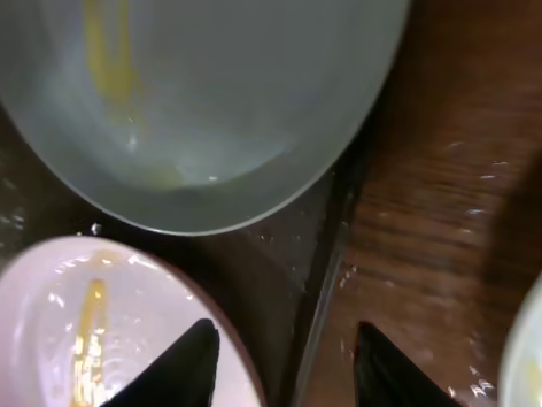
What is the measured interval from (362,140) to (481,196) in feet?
0.150

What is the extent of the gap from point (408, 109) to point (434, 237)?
4.7 centimetres

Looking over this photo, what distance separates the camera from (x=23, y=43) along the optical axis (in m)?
0.191

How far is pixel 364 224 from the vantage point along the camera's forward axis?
0.476ft

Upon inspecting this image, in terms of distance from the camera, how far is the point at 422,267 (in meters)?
0.139

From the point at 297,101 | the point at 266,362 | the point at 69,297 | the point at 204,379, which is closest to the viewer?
the point at 204,379

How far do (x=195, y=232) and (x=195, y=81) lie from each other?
0.217 ft

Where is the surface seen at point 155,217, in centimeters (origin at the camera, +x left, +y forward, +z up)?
(5.4, 17.6, -0.7)

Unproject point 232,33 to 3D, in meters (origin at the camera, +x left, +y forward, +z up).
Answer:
(0.016, 0.153, 0.070)

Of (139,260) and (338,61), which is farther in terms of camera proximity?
(139,260)

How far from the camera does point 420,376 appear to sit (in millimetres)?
64

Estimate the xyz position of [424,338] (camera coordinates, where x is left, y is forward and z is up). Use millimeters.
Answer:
(-60, 143, -53)

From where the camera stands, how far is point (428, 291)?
0.139 meters

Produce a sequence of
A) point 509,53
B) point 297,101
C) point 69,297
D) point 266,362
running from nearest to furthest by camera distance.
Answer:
1. point 509,53
2. point 297,101
3. point 266,362
4. point 69,297

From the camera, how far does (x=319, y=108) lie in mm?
142

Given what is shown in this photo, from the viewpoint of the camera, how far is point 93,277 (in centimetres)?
20.6

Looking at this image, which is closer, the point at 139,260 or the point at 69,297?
the point at 139,260

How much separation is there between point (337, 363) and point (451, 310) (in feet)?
0.179

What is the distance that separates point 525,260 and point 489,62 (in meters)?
0.067

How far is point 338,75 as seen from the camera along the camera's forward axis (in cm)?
13.6

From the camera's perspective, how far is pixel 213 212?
167 millimetres

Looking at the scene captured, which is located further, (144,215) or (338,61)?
(144,215)

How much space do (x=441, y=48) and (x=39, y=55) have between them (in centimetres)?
18.9
